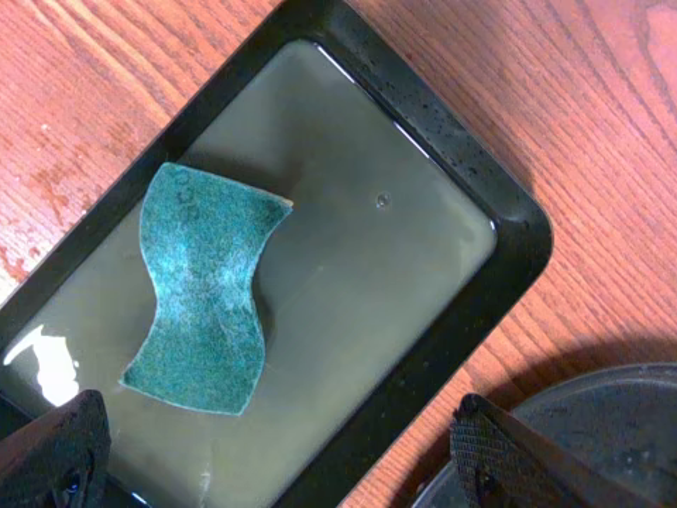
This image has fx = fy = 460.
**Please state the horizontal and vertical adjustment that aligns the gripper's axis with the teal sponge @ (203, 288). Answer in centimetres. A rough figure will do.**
4 centimetres left and 4 centimetres down.

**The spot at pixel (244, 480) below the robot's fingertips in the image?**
Yes.

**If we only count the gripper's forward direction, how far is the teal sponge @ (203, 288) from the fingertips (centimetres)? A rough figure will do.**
12 centimetres forward.

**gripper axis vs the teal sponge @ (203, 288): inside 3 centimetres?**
no

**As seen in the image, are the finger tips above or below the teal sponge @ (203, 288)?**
Below.

